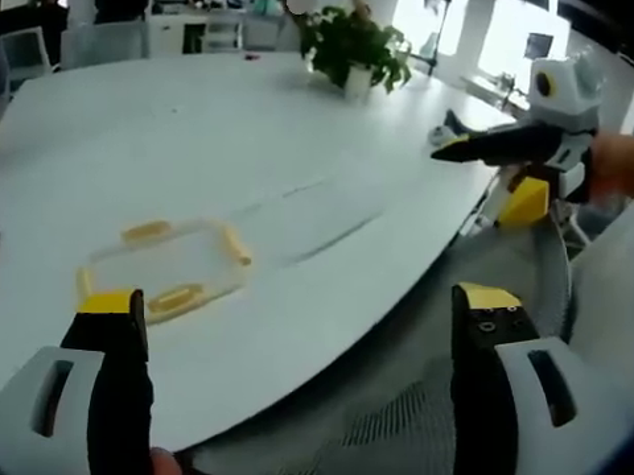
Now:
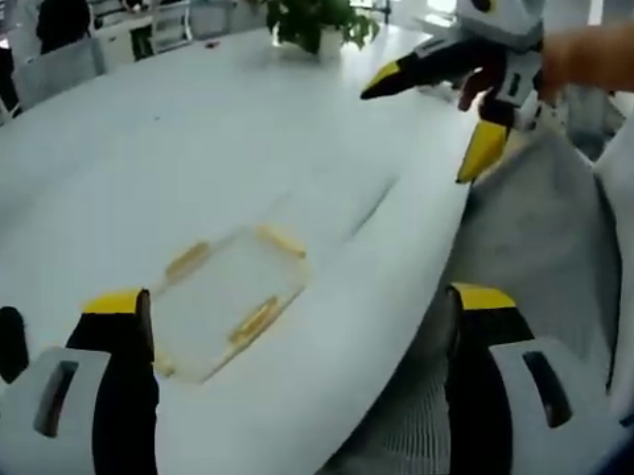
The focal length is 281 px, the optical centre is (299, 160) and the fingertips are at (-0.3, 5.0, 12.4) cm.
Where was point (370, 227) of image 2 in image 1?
[325, 255]
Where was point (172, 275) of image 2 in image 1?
[128, 241]
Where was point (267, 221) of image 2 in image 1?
[230, 221]
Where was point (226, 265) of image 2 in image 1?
[178, 247]
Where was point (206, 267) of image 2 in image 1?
[162, 245]
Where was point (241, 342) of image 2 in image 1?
[159, 313]
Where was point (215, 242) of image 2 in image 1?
[177, 225]
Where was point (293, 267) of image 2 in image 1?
[233, 269]
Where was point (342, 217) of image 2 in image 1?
[304, 239]
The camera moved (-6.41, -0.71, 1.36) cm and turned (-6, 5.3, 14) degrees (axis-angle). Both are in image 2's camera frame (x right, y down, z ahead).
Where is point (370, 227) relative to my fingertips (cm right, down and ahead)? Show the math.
Same point in image 1: (325, 255)
Lens distortion: small
With the camera's turn undone = (325, 255) rotated by (6, -5.3, -14) degrees = (317, 217)
Shift in x = 317 - 370 = -53 px
Pixels from centre = 317 - 299 = 18 px
Depth = (focal length * move right - pixels from centre * move ahead) / shift = (281 * (-6.41) - 18 * 1.36) / (-53) = (-1801.21 - 24.48) / (-53) = -1825.69 / (-53) = 34.4 cm
Right of the camera: about 9.1 cm
Down from the camera: about 8.5 cm
Offset = (right, down, depth) - fingertips = (9.1, 8.5, 34.4) - (-0.3, 5.0, 12.4) = (9.4, 3.5, 22.0) cm
Between the fingers? no
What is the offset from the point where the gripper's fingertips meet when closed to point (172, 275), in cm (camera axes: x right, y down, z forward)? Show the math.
Same point in image 1: (128, 241)
Lens distortion: too large to triangulate
Depth: about 26.6 cm
Right of the camera: about -13.8 cm
Down from the camera: about 12.5 cm
Offset = (right, down, depth) - fingertips = (-13.8, 12.5, 26.6) - (-0.3, 5.0, 12.4) = (-13.5, 7.5, 14.2) cm
Between the fingers? no
